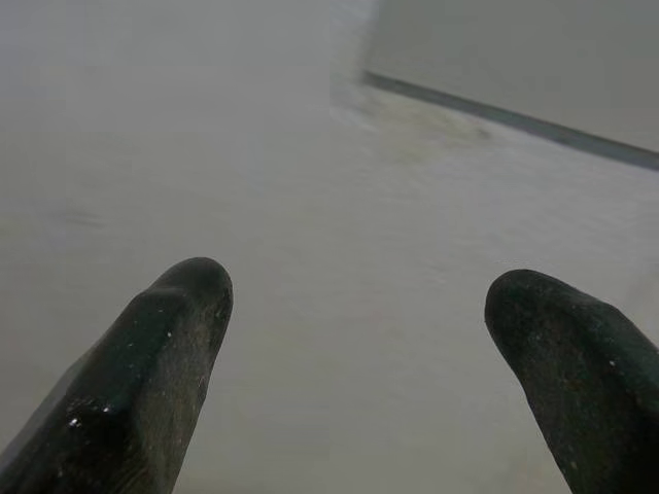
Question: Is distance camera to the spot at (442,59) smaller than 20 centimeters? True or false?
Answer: False.

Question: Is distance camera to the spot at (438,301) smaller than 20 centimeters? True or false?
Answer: False.

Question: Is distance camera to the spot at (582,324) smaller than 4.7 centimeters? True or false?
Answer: False.

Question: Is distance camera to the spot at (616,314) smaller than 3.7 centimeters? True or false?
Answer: False.

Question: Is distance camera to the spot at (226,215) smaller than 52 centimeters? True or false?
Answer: True.

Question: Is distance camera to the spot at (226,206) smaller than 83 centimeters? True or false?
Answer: True.

